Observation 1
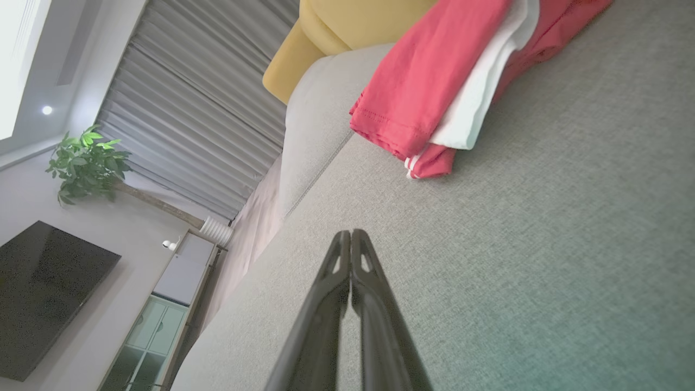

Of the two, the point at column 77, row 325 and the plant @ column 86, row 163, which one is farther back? plant @ column 86, row 163
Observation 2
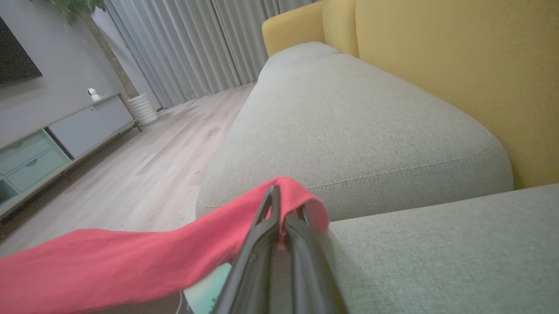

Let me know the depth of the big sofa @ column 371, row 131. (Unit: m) 0.38
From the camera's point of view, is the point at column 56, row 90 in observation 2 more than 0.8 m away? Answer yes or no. yes
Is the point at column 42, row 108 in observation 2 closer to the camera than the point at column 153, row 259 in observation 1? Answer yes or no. yes
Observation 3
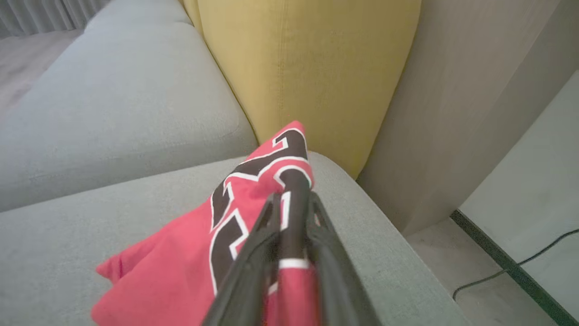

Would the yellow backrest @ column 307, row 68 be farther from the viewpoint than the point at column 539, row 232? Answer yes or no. no
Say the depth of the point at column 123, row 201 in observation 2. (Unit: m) 1.24
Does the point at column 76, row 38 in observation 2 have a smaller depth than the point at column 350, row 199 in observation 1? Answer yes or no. no
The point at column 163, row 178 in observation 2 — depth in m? 1.34
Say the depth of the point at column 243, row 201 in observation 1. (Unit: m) 4.10
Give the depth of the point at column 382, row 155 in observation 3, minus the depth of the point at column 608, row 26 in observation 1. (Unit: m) 0.45
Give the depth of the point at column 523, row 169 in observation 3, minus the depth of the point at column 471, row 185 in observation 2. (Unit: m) 0.22
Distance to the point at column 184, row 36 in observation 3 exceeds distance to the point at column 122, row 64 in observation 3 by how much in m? 0.26
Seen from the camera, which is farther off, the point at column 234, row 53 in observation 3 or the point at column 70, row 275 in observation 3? point at column 234, row 53 in observation 3
